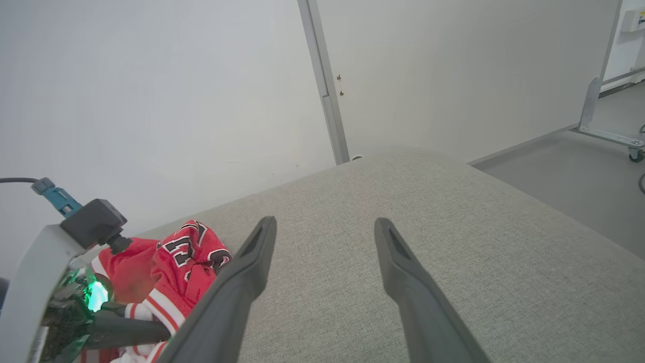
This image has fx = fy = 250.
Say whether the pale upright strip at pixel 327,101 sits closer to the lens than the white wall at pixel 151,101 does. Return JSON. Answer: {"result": false}
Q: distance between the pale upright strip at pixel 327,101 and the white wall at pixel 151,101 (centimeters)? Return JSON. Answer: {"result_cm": 36.6}
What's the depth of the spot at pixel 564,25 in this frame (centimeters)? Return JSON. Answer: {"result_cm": 71.5}
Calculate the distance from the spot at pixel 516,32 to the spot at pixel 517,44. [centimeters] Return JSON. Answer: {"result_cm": 3.4}
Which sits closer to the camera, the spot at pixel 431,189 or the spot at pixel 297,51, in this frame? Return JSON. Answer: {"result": "spot at pixel 431,189"}
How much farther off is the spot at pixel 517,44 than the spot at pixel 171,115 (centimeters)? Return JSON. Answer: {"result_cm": 20.0}
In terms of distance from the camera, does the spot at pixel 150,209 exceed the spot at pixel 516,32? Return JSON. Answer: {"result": false}
